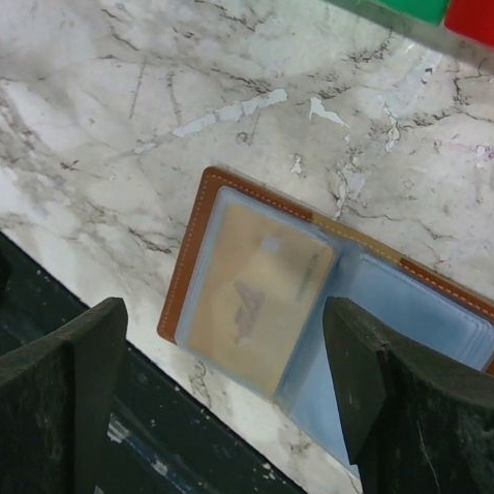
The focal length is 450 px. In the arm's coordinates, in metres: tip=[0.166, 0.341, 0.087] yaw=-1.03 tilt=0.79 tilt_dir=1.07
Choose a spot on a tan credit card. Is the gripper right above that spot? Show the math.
Tan credit card: pixel (269, 269)
Going straight down, the gripper lands at: (291, 265)
Error right in the image ≈ -0.011 m
Error up in the image ≈ -0.004 m
Image right, in the arm's axes = (cos(yaw), sin(yaw)) = (cos(-1.03), sin(-1.03)) = (0.515, -0.857)
Image up, in the arm's axes = (-sin(yaw), cos(yaw)) = (0.857, 0.515)
Move = error right × image right + error up × image up = -0.011 × (0.515, -0.857) + (-0.004) × (0.857, 0.515) = (-0.009, 0.007) m
New position = tip + move = (0.166, 0.341) + (-0.009, 0.007) = (0.157, 0.348) m
Length of the move = √((-0.009)² + 0.007²) = 0.011 m
Lined up (within 0.02 m)? 0.011 < 0.02, so yes
